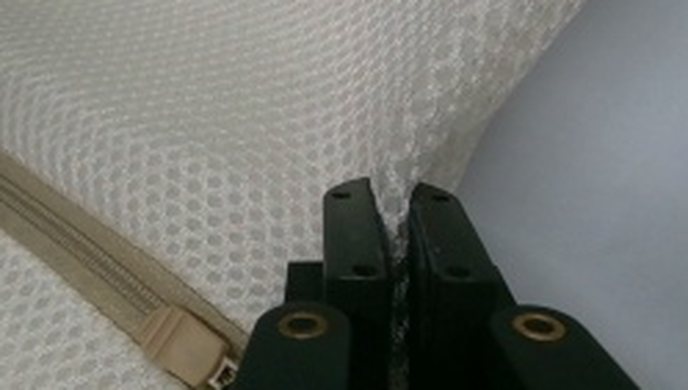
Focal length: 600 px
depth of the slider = 10 cm
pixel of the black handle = Not in the image
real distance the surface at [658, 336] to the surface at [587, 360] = 5 cm
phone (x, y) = No phone visible
